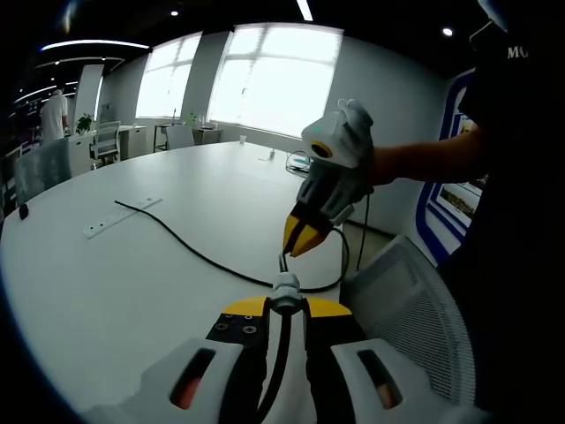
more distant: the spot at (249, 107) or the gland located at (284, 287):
The spot at (249, 107)
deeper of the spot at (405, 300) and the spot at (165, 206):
The spot at (165, 206)
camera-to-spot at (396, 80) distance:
5.0 feet
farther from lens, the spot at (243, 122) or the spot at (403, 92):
The spot at (243, 122)
